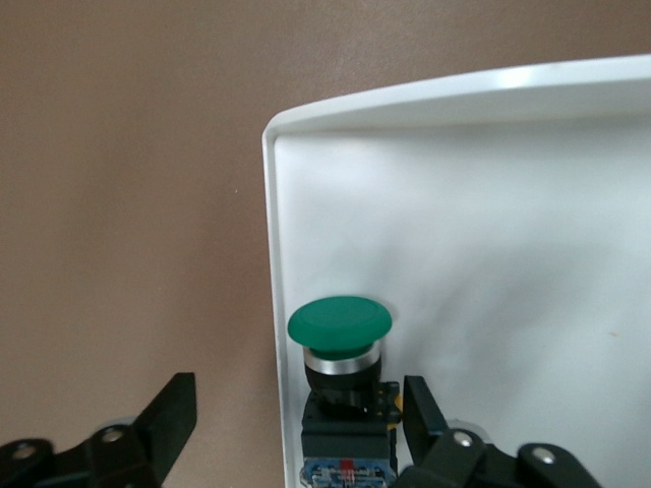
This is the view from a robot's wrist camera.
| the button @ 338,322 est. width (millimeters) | 38 |
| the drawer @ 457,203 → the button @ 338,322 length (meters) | 0.064 |
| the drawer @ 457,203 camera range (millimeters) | 152 |
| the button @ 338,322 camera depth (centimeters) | 14.3 |
